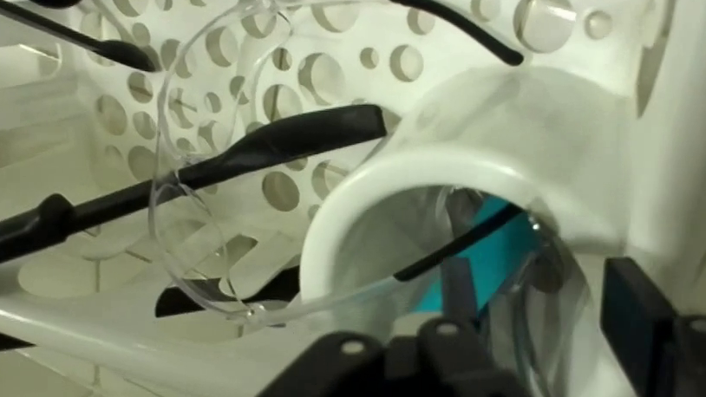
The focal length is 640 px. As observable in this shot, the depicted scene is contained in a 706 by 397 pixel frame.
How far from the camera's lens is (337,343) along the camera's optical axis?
0.12 meters

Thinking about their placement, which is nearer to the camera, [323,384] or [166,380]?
[323,384]

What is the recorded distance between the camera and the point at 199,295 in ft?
0.92

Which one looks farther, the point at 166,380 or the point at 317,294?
the point at 166,380

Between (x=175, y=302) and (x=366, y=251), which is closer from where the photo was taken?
(x=366, y=251)

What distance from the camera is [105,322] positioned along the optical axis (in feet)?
0.95

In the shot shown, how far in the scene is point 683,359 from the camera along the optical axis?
0.11 metres

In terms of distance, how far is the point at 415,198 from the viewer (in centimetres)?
25.7

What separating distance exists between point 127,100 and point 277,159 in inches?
5.21

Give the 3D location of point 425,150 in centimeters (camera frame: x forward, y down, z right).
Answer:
(19.3, -1.5, 2.2)

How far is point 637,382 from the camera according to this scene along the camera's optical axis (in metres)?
0.14

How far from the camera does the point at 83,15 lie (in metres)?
0.36

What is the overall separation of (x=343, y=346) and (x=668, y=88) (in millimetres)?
105

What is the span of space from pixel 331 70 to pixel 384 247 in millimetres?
103

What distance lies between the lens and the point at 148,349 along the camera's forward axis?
27.8 cm

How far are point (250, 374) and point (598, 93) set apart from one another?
0.590 ft

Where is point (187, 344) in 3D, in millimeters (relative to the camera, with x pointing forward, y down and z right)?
(278, 62, -69)

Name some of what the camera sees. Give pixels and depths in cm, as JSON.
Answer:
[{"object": "black utensil", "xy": [284, 144], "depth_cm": 27.7}, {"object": "pale cutlery holder", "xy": [340, 217], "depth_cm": 21.3}]
